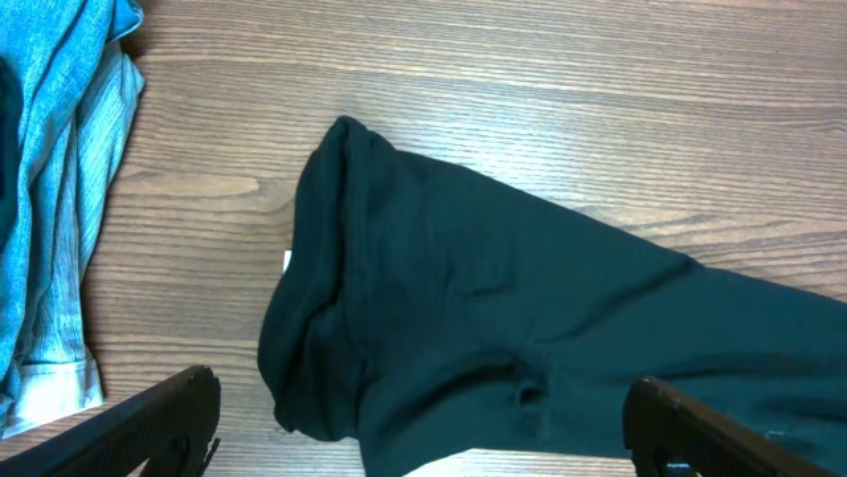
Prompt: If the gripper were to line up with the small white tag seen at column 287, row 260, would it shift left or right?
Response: Left.

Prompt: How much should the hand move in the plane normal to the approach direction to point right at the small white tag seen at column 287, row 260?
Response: Left 10.4 centimetres, down 8.5 centimetres.

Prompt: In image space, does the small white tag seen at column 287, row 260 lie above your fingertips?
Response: Yes.

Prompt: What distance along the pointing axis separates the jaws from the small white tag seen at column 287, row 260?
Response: 21.5 centimetres.

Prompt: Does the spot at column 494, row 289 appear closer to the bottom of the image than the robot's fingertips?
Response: No.

